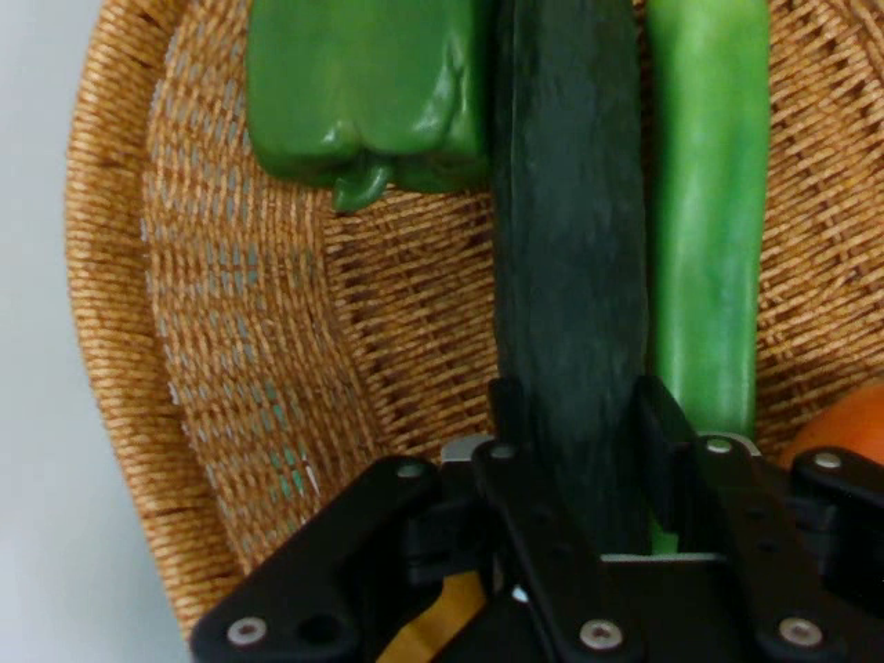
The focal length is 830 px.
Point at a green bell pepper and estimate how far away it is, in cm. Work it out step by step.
Location: (366, 90)
Endpoints: (247, 105), (486, 105)
Apparent size = 486 − 247 = 239 px
Physical size ≈ 5.9 cm
Depth = focal length × physical size / apparent size = 830 × 5.9 / 239 = 20.5 cm
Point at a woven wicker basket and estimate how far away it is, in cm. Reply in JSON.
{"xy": [274, 341], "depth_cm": 25.9}
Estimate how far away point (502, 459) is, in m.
0.14
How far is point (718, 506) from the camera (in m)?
0.12
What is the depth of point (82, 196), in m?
0.22
